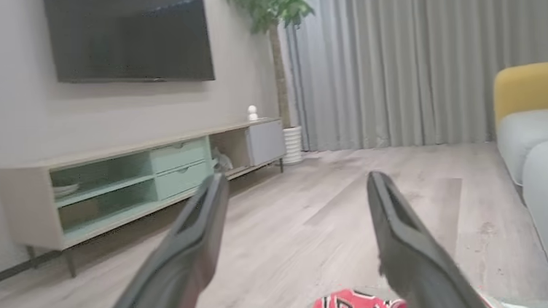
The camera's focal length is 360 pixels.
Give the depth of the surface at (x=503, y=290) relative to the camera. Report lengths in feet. 3.3 feet from the camera.
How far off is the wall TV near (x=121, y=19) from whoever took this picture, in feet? About 6.9 feet.
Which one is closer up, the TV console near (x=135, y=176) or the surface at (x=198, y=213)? The surface at (x=198, y=213), by the look of it.
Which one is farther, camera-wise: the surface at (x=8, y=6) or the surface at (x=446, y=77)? That's the surface at (x=446, y=77).
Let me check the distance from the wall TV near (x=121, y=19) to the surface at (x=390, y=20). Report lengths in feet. ~8.4 feet
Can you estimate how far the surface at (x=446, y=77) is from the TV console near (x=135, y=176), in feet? They're about 9.6 feet apart.
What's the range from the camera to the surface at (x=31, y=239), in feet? Maybe 5.4 feet.
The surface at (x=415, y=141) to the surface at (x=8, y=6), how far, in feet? Roughly 11.0 feet in a straight line.
